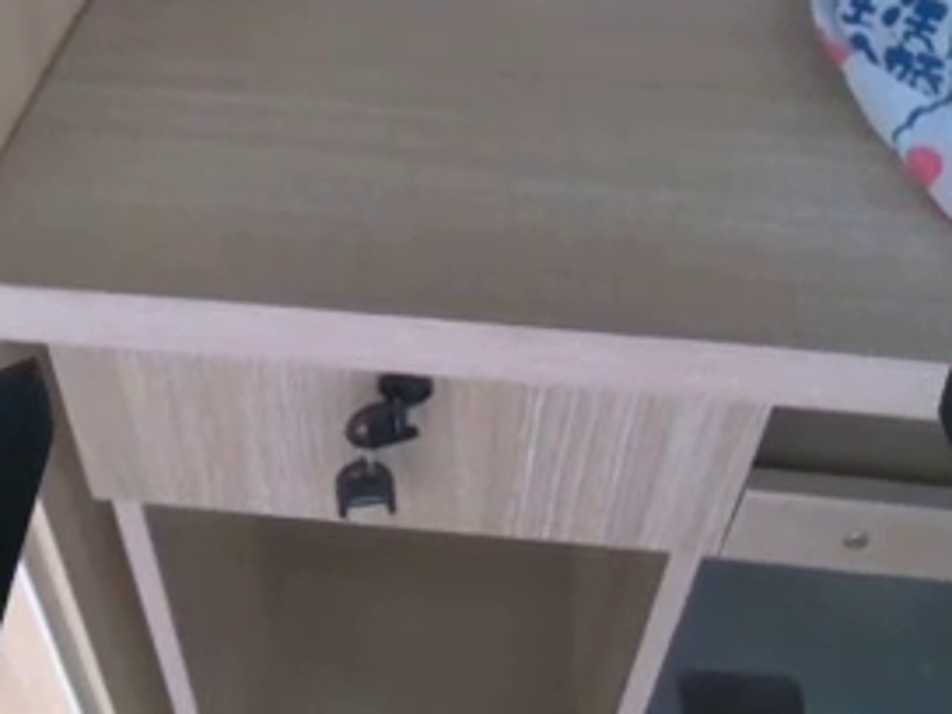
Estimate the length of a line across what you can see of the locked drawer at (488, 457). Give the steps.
Physical size ~ 28.4 cm
Opposite edges: (72, 423), (738, 479)
Apparent size = sqrt((738 - 72)**2 + (479 - 423)**2) = 668 px
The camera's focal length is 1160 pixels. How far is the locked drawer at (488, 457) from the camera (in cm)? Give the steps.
Distance = focal length * physical size / apparent size = 1160 * 28.4 / 668 = 49.3 cm
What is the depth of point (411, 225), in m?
0.448
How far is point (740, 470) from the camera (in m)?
0.483
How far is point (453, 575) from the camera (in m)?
1.026
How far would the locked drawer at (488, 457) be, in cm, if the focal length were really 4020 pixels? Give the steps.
Distance = focal length * physical size / apparent size = 4020 * 28.4 / 668 = 170.9 cm
